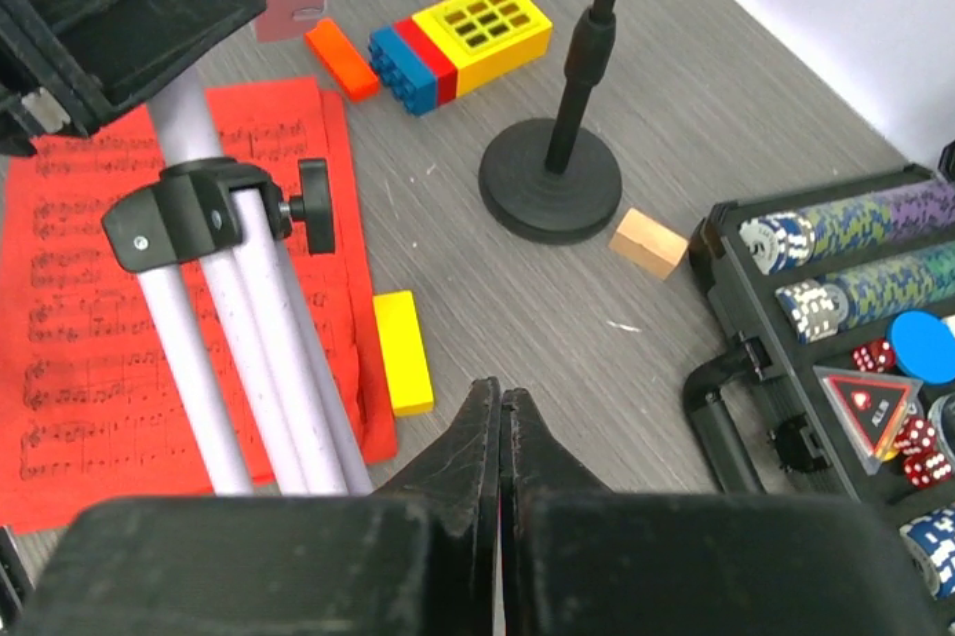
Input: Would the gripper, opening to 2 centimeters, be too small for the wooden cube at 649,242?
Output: Yes
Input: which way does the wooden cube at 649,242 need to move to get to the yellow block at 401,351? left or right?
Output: Left
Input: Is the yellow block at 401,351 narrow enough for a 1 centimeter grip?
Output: No
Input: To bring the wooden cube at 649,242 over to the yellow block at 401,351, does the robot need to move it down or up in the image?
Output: Down
